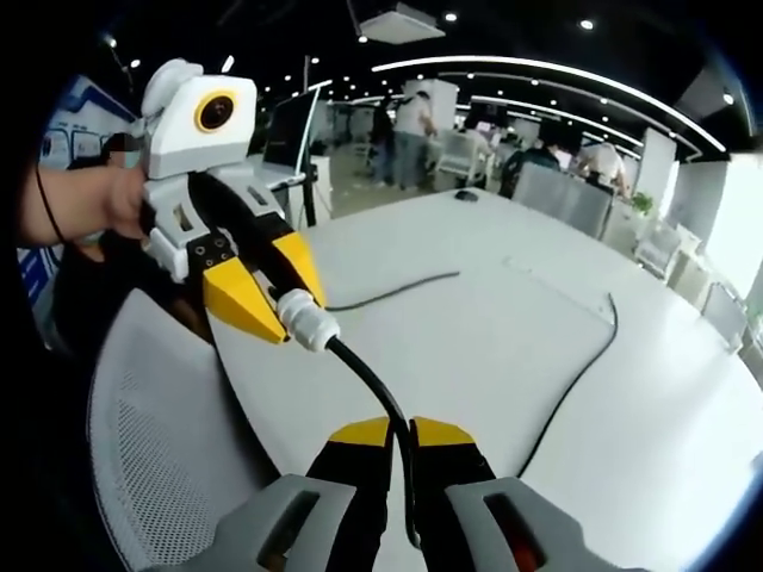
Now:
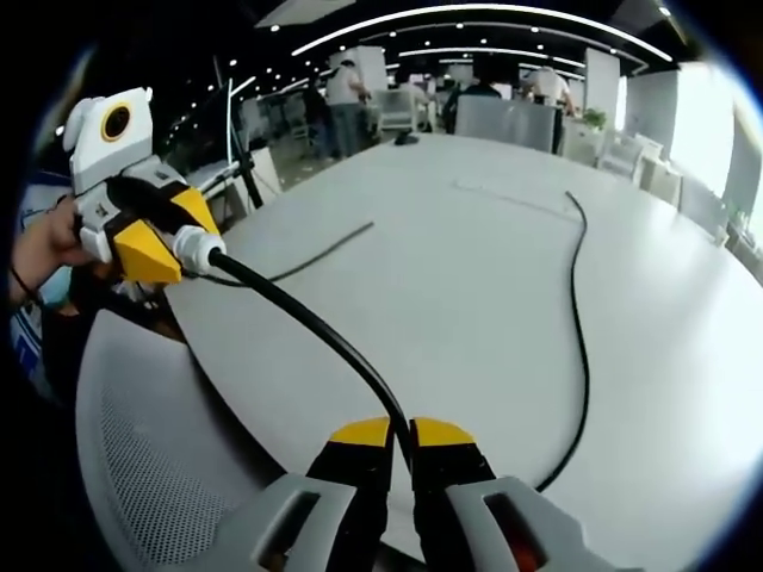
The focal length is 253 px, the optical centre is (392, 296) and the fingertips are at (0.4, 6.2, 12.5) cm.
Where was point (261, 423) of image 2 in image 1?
[276, 439]
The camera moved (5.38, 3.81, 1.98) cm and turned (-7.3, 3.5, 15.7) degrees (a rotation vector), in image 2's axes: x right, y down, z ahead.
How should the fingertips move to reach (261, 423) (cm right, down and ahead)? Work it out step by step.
In image 1: (276, 439)
Lens distortion: too large to triangulate
Estimated depth ≈ 21.0 cm
Right of the camera ≈ -13.5 cm
Down from the camera ≈ 13.1 cm
Offset = (right, down, depth) − fingertips = (-13.5, 13.1, 21.0) − (0.4, 6.2, 12.5) = (-13.9, 6.9, 8.5) cm
Is that point where the fingertips would close? no
